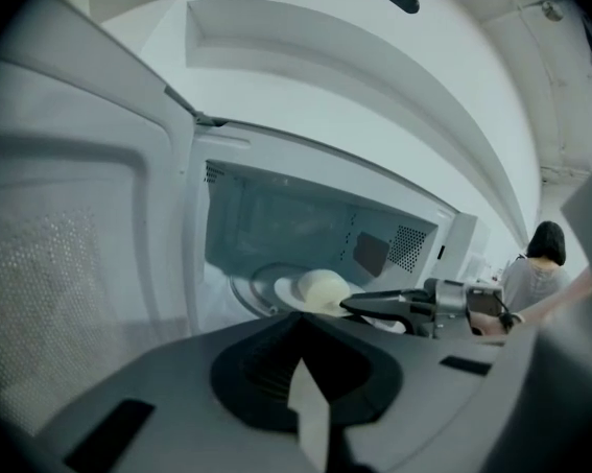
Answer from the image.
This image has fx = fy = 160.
pixel (350, 251)/pixel (379, 300) closer to camera:
Pixel (379, 300)
pixel (351, 228) range from camera:
385 mm
pixel (379, 300) distance from pixel (351, 228):
254 mm
